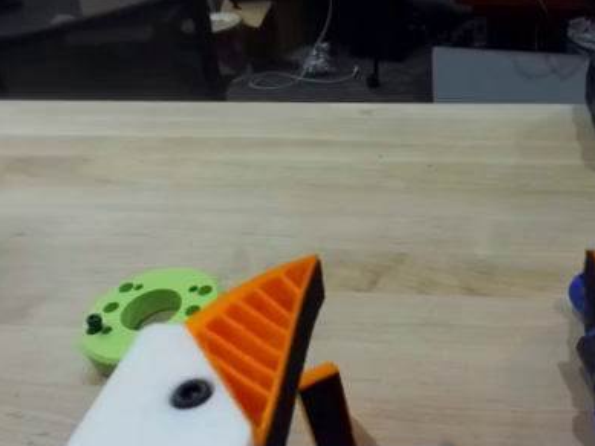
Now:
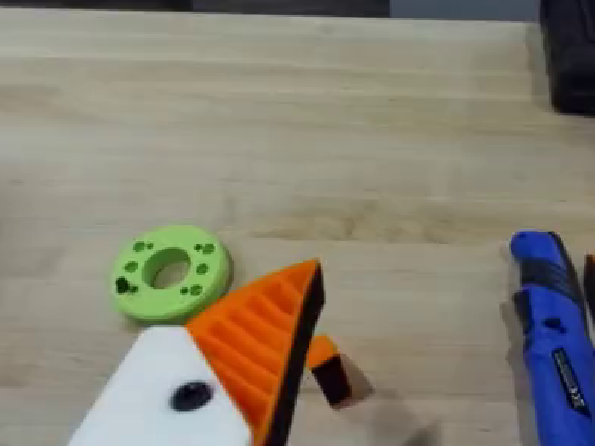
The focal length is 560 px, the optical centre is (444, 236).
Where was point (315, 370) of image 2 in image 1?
[306, 394]
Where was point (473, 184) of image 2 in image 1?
[521, 238]
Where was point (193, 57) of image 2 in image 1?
[229, 133]
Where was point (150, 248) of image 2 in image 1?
[138, 289]
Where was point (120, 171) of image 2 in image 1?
[129, 225]
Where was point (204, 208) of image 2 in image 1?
[211, 259]
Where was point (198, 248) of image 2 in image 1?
[192, 289]
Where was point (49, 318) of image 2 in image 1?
[2, 367]
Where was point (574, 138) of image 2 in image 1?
out of view
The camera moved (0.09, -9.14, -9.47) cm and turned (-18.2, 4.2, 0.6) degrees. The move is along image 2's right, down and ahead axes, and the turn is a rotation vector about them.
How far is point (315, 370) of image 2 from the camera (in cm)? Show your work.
In image 1: (306, 394)
Lens distortion: small
Corrected for the turn = (306, 394) rotated by (18.2, -4.2, -0.6) degrees = (268, 215)
Shift in y = 215 − 370 = -155 px
Pixels from centre = 215 − 236 = -21 px
Depth = (focal length × move down − pixels from centre × move ahead) ÷ shift = (560 × (-9.14) − (-21) × (-9.47)) ÷ (-155) = (-5118.4 − 198.87) ÷ (-155) = -5317.27 ÷ (-155) = 34.3 cm
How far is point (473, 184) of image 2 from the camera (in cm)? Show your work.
In image 1: (521, 238)
Lens distortion: small
Corrected for the turn = (521, 238) rotated by (18.2, -4.2, -0.6) degrees = (481, 54)
Shift in y = 54 − 184 = -130 px
Pixels from centre = 54 − 236 = -182 px
Depth = (focal length × move down − pixels from centre × move ahead) ÷ shift = (560 × (-9.14) − (-182) × (-9.47)) ÷ (-130) = (-5118.4 − 1723.54) ÷ (-130) = -6841.94 ÷ (-130) = 52.6 cm
